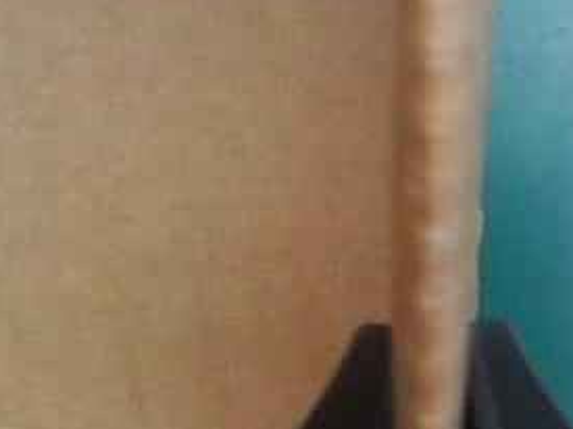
Depth to the point at (532, 69), please.
A. 65.9 centimetres
B. 34.0 centimetres
B
camera distance: the point at (309, 427) less than the point at (524, 278)?
A. No
B. Yes
B
As seen in the photo, which lies farther from the camera: the point at (557, 294) or the point at (488, 348)?
A. the point at (488, 348)
B. the point at (557, 294)
B
Is the point at (549, 292) nearer than 18 centimetres to the camera or not?
A. Yes
B. No
B
